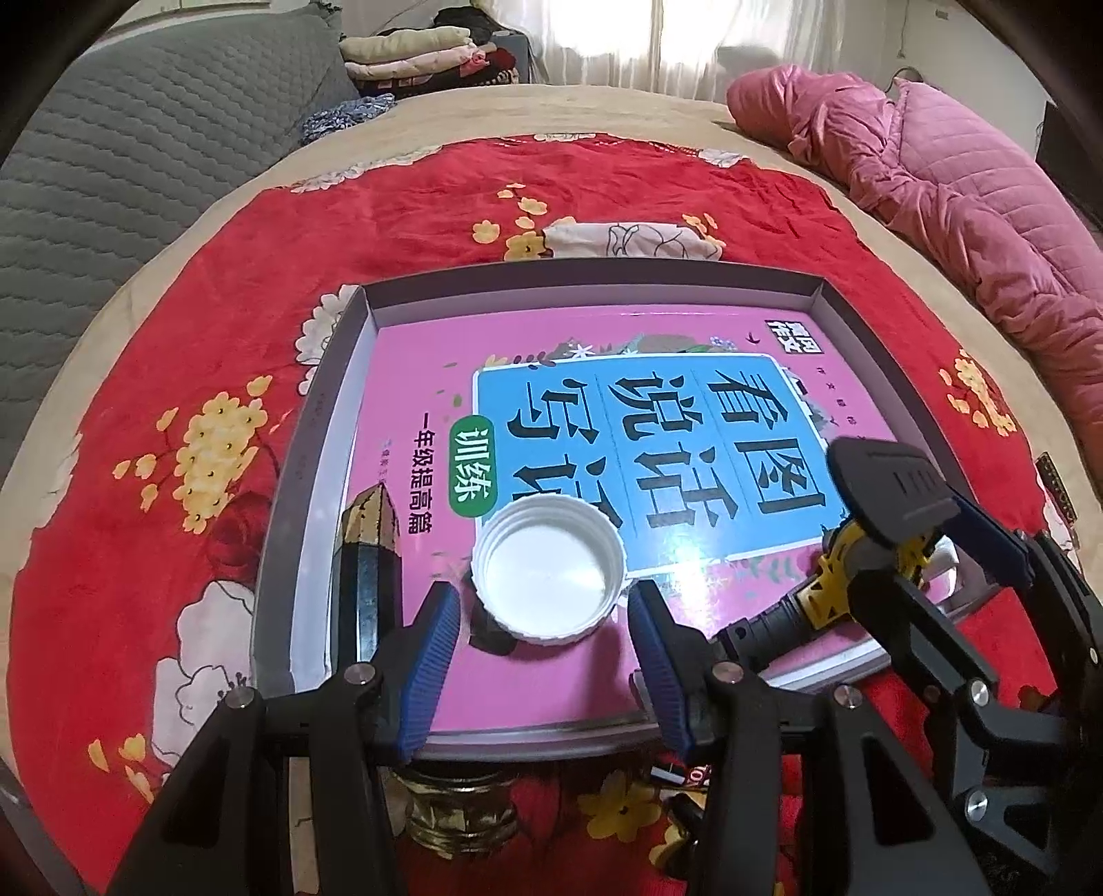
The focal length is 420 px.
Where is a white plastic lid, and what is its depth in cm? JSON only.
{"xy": [549, 564], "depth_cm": 14.3}
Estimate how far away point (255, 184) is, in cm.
50.5
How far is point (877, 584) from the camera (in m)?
0.082
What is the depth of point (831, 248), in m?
0.309
